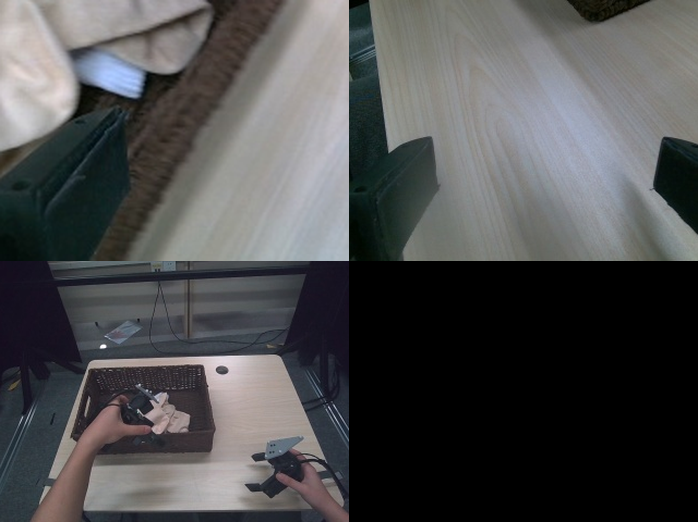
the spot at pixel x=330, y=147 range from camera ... 9.5 inches.
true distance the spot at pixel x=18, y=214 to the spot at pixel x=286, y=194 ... 7.7 inches.
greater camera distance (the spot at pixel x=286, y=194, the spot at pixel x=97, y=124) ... The spot at pixel x=286, y=194.
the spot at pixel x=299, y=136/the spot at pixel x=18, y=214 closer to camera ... The spot at pixel x=18, y=214.
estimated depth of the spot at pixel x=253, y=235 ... 9.1 inches.
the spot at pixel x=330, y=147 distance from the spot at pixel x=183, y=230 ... 4.3 inches.
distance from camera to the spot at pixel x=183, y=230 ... 8.9 inches.
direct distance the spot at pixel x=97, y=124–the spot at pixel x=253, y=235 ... 6.7 inches.
